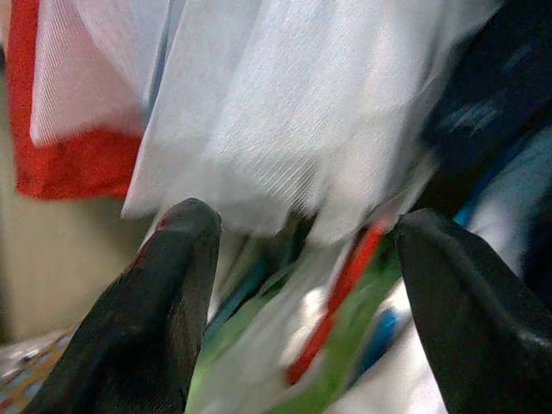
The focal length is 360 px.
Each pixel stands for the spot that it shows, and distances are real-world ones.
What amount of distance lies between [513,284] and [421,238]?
2.3 cm

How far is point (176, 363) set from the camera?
0.222 feet

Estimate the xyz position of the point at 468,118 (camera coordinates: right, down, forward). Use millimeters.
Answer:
(68, -32, 126)

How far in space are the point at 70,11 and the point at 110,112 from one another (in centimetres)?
4.4

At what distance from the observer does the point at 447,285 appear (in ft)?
0.24

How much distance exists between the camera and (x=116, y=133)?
7.14 inches

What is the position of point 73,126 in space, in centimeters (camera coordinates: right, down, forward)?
(-9.7, -3.9, 17.2)

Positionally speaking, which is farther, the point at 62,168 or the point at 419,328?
the point at 62,168

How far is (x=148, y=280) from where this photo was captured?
6.4cm

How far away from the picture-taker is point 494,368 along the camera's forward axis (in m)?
0.06

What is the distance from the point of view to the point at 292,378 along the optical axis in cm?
20.3

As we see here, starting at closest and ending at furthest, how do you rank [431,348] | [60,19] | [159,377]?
[159,377] < [431,348] < [60,19]

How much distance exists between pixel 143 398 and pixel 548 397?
0.06 m

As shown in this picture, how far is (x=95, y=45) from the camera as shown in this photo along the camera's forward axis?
0.531 feet

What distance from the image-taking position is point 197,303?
0.08 m

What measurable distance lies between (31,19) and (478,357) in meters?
0.20

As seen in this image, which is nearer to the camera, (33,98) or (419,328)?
(419,328)

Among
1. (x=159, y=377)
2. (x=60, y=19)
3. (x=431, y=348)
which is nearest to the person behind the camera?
(x=159, y=377)

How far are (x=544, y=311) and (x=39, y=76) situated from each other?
0.641 feet

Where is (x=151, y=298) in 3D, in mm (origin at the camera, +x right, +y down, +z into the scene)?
(-21, 15, 61)

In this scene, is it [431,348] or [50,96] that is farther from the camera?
[50,96]

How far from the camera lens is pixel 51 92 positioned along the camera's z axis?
6.42 inches

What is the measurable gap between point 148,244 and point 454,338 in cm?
6.4
